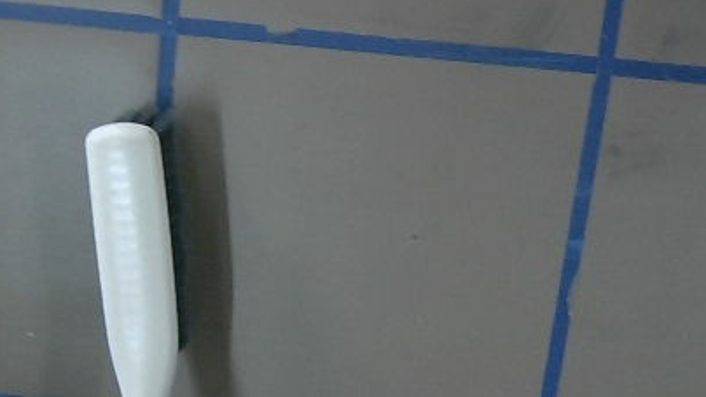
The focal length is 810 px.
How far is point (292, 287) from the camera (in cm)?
47.8
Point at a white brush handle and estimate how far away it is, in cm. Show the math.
Pixel: (124, 149)
Endpoints: (102, 293), (174, 285)
Size in the image = √((174 − 102)² + (293 − 285)²) = 72 px
Real size ≈ 3.7 cm
Distance = focal length × real size ÷ size in the image = 810 × 3.7 ÷ 72 = 41.6 cm
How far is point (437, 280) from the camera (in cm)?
47.6
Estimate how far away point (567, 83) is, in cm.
45.3
